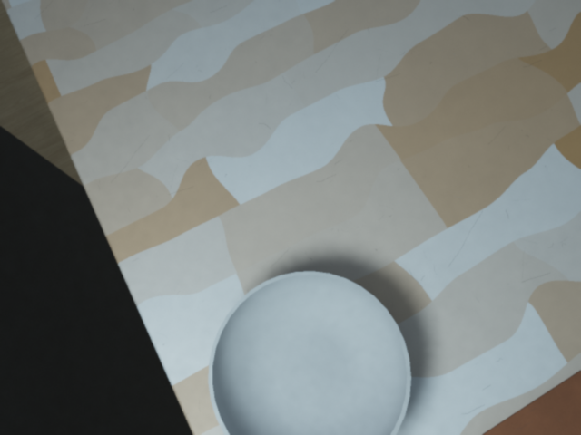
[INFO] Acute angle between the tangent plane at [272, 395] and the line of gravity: 88 deg
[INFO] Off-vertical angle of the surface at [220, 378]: 23 deg
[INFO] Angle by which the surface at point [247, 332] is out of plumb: 48 deg
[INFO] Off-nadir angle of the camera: 18 deg
